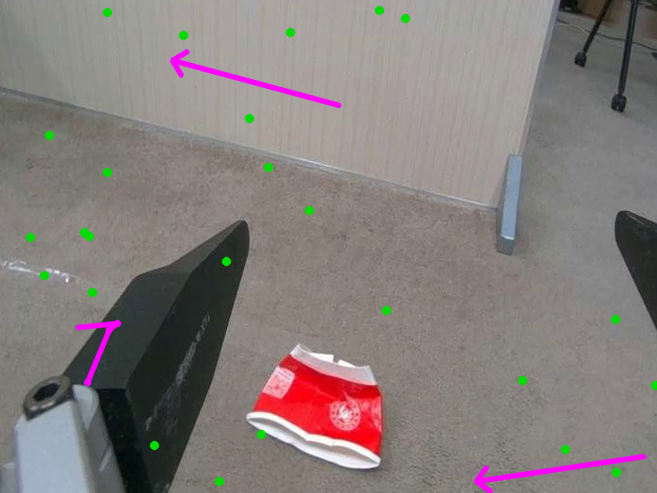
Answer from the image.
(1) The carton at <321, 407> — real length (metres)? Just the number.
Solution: 0.156
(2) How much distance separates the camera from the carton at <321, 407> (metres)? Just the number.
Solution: 0.581
